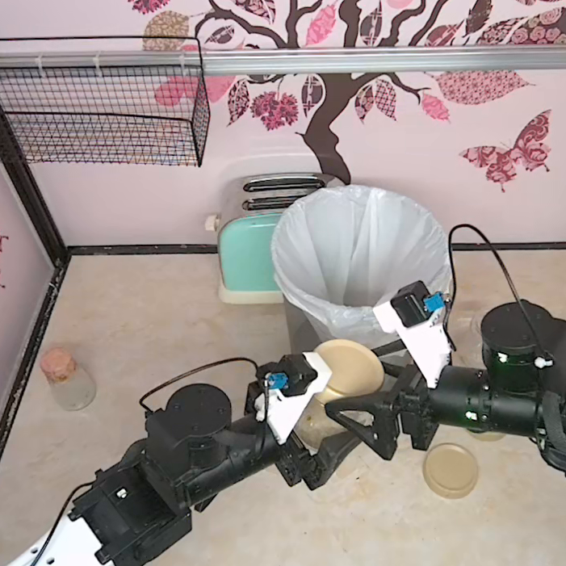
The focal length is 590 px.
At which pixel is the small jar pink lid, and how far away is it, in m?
(70, 382), 0.938 m
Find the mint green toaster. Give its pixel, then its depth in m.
(246, 233), 1.025 m
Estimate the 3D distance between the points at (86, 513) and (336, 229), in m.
0.587
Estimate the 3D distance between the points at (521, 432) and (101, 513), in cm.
37.2
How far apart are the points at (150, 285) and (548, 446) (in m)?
0.894
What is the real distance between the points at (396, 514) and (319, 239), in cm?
44.7
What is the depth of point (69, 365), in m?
0.926
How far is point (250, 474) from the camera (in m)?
0.578
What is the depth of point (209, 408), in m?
0.512
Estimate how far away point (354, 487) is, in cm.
91.1
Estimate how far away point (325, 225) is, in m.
0.943
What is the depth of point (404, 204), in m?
0.923
